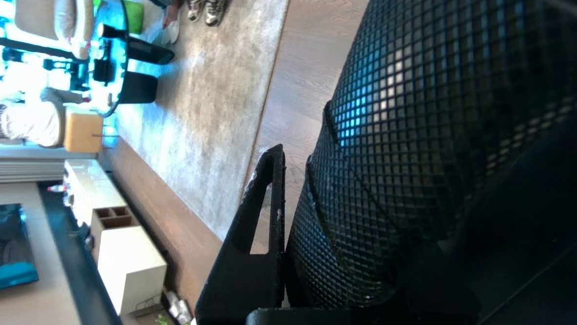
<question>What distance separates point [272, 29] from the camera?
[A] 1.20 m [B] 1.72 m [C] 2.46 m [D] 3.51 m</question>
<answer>B</answer>
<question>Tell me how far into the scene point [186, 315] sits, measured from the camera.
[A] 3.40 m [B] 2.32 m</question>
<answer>B</answer>
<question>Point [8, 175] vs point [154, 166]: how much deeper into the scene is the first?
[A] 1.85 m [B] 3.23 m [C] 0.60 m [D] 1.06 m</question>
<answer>C</answer>
